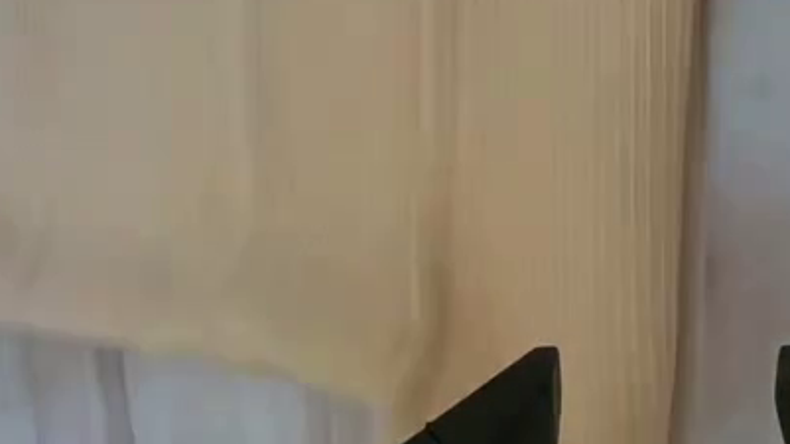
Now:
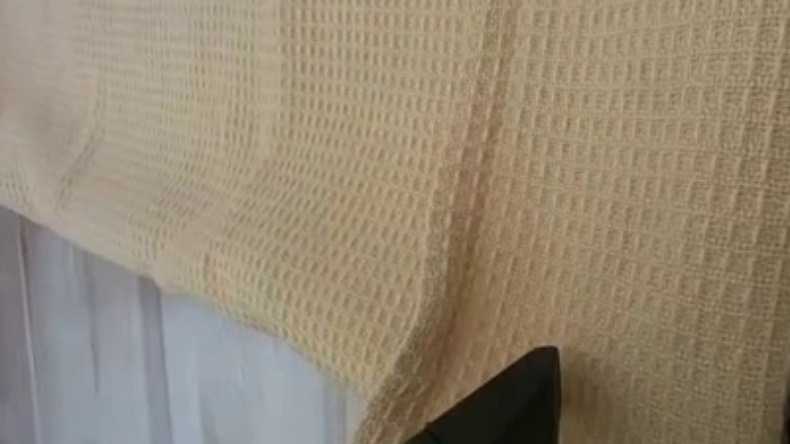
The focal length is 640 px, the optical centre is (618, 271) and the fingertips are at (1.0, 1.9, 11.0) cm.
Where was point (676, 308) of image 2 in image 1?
[597, 303]
